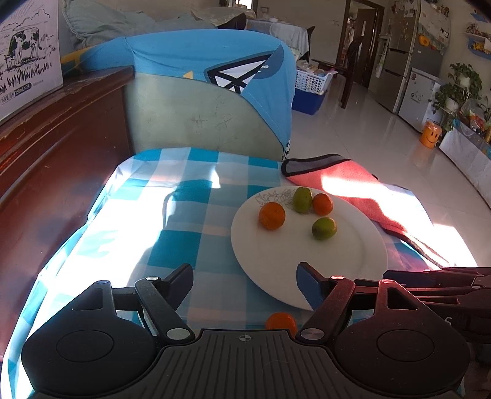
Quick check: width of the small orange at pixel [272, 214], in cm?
3.4 centimetres
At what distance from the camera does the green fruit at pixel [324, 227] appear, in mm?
272 millimetres
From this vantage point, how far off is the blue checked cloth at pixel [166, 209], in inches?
12.1 inches
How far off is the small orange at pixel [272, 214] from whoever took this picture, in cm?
27.4 centimetres
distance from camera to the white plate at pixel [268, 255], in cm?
25.5 centimetres
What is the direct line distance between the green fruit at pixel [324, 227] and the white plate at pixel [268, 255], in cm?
8.0 centimetres
